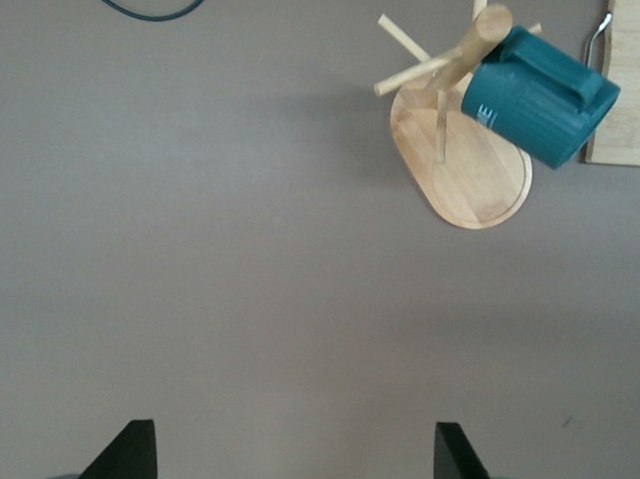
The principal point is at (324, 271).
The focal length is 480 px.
> What are the coordinates, in cm, of the teal cup in a camera-centered frame with axes x right, y down, z forward?
(15.9, -13.6, 36.2)
